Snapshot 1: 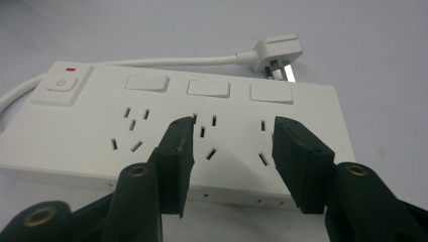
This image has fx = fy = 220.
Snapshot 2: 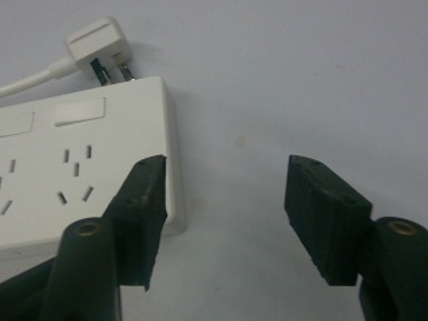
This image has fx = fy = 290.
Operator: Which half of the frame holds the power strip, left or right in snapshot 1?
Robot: left
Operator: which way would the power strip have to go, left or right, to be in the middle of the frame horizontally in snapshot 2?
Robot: right
